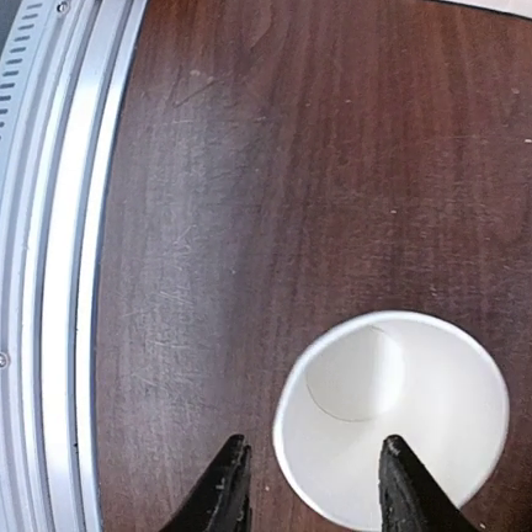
Please report the left/right offset of the cup near <389, 372> from the gripper.
Answer:
Something like 36 millimeters to the right.
how far forward along the gripper's pointing direction is the cup near <389, 372> relative to the finger tips
Answer:
About 83 millimeters along the axis.
